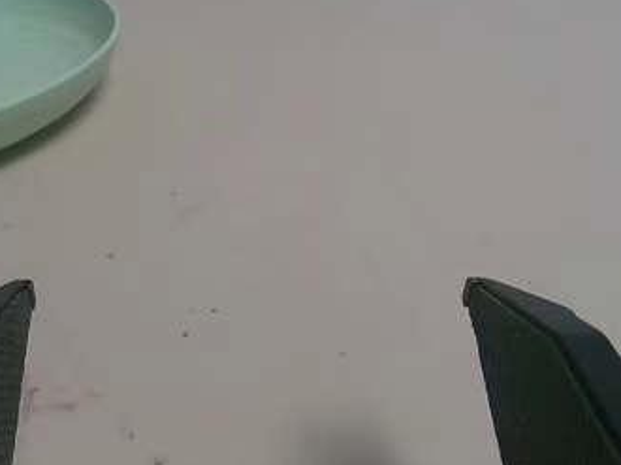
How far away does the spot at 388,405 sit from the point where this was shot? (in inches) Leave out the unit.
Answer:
6.7
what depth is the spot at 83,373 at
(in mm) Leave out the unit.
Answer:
171
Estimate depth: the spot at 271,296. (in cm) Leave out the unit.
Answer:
19.9
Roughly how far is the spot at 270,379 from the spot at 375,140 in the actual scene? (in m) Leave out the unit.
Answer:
0.125
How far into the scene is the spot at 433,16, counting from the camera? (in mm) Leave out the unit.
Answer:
379
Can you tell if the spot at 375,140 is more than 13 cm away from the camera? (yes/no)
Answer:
yes
